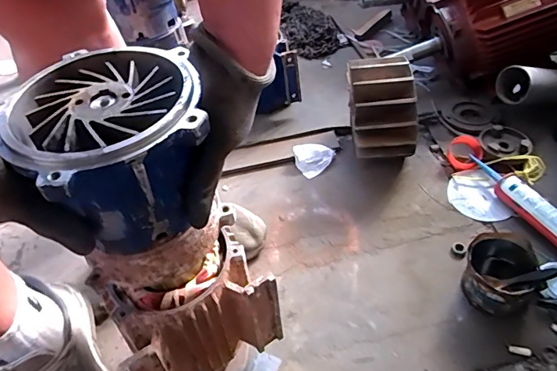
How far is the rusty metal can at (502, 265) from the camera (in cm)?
68.8
